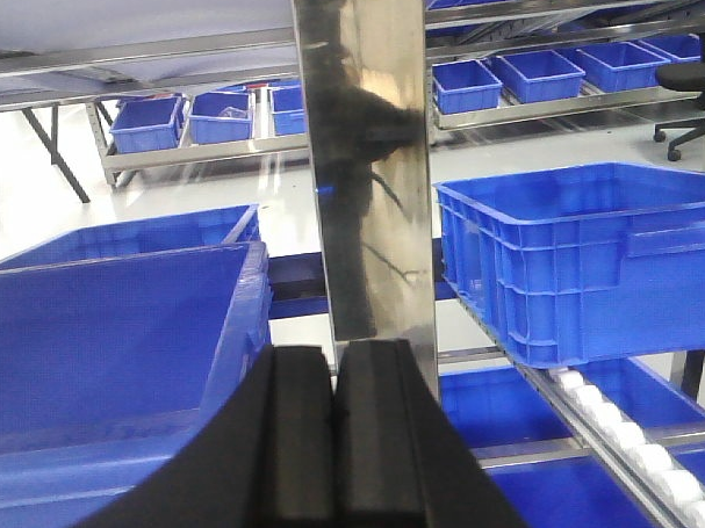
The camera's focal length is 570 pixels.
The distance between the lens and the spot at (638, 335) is 23.6 inches.
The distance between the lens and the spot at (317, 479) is 3.4 inches.
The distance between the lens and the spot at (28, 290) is 20.6 inches.
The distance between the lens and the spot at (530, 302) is 23.0 inches.
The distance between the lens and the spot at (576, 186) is 37.0 inches.
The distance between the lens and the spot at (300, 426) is 3.7 inches.
